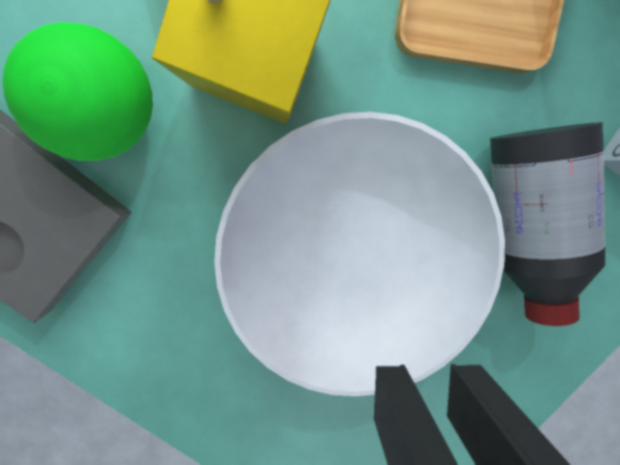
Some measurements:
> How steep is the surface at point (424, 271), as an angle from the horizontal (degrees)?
About 28°
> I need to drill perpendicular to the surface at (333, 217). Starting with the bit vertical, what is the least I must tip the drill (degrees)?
About 0°
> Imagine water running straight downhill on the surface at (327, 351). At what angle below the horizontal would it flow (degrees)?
About 46°
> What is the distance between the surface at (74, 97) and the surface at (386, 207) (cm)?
About 17.9 cm
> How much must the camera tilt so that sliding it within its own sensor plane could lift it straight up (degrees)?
About 78°
